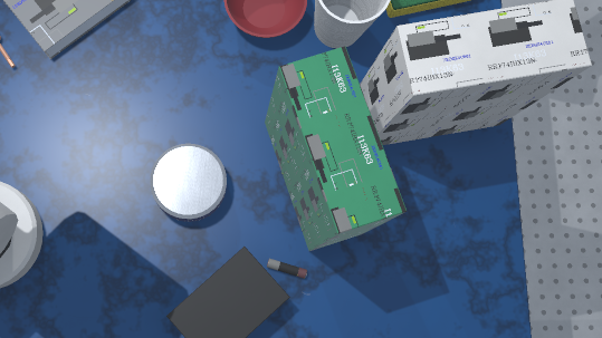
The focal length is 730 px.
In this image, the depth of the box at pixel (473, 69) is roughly 657 millimeters.
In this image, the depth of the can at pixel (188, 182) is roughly 791 millimeters.
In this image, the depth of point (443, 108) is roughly 726 millimeters.
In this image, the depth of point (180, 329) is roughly 753 millimeters.
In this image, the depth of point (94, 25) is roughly 847 millimeters.
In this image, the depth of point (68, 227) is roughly 801 millimeters.
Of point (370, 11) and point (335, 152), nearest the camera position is point (335, 152).
